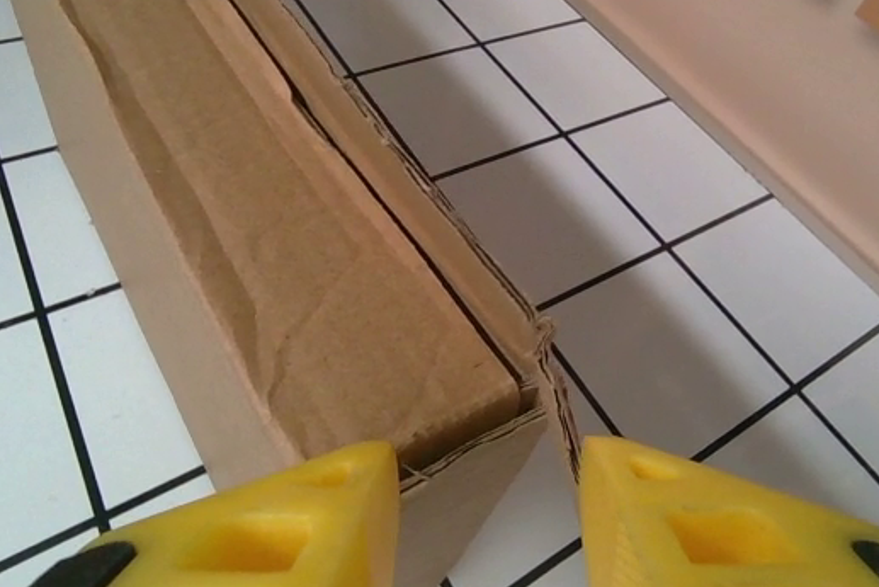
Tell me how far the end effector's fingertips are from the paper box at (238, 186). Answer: Roughly 9.7 cm.
